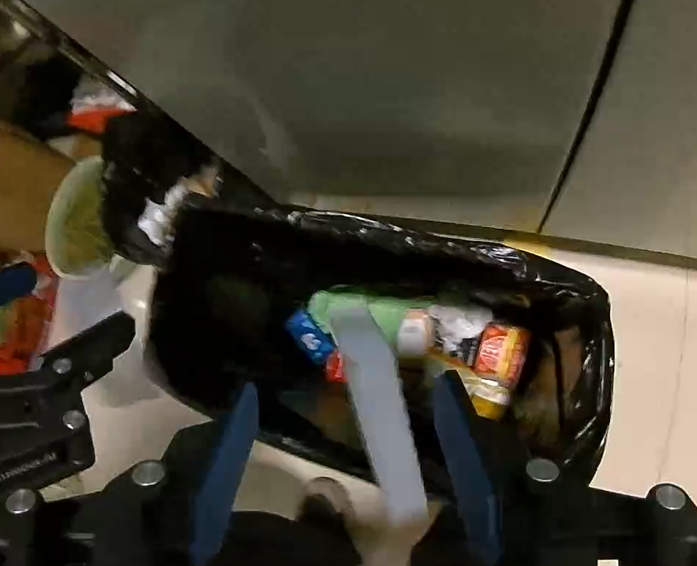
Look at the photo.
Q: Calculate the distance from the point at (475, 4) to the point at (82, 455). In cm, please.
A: 27.3 centimeters
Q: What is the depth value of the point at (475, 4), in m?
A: 0.208 meters
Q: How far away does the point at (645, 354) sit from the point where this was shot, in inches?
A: 23.2 inches
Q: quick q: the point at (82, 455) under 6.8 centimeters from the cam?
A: nope
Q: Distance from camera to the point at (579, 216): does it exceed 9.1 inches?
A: yep
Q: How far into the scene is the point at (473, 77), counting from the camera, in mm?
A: 280 millimeters
